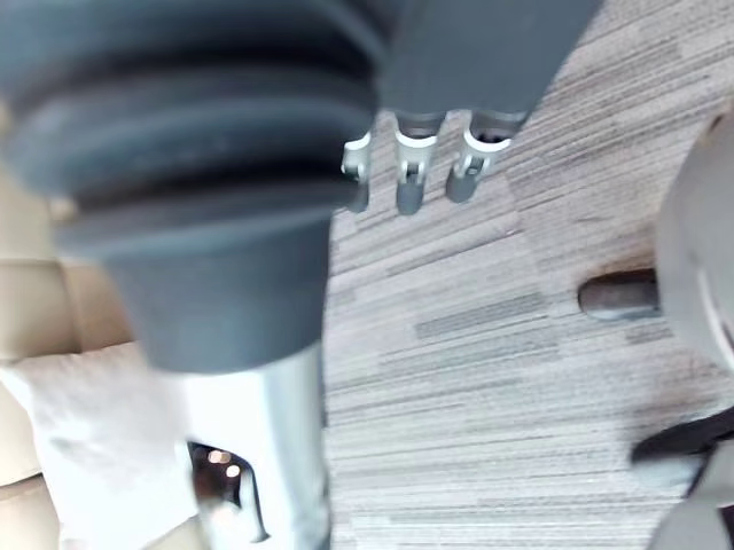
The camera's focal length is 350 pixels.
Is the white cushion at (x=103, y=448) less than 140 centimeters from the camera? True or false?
True.

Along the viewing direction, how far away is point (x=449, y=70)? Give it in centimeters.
I'd estimate 6.3 centimeters.

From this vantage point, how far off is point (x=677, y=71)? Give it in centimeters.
I'd estimate 45.3 centimeters.

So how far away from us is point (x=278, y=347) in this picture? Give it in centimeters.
Somewhere near 6.3 centimeters.

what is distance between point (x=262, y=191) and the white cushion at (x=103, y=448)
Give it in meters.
About 0.730 meters.

